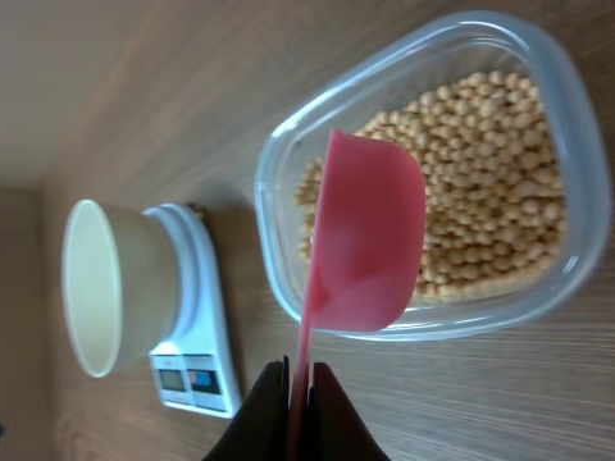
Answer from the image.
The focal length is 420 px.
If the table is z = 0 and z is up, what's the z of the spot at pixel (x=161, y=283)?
Its height is 6.2 cm.
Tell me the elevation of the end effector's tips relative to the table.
The tips are 15.5 cm up.
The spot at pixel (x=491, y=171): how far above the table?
Its height is 3.3 cm.
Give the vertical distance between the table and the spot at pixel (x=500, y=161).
It's 3.5 cm up.
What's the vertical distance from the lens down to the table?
The camera is at 21.7 cm.
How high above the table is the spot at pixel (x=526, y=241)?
It's 3.8 cm up.
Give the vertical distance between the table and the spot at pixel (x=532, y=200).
It's 3.4 cm up.
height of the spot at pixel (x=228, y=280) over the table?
Its height is 0.0 cm.
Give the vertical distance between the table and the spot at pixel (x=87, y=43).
Its height is 4.5 cm.
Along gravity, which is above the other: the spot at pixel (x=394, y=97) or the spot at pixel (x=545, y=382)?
The spot at pixel (x=394, y=97) is higher.
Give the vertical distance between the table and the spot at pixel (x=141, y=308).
It's 8.3 cm up.
